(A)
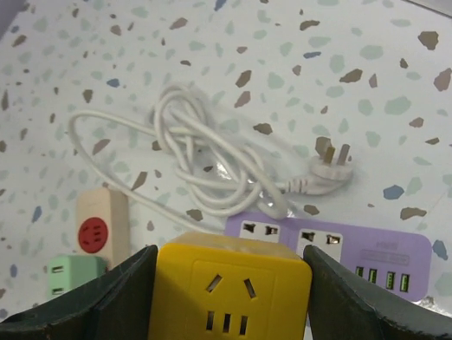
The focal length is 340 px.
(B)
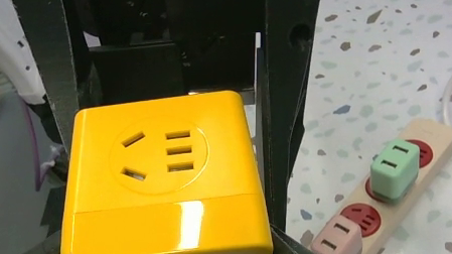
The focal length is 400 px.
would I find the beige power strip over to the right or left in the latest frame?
right
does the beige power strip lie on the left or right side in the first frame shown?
left
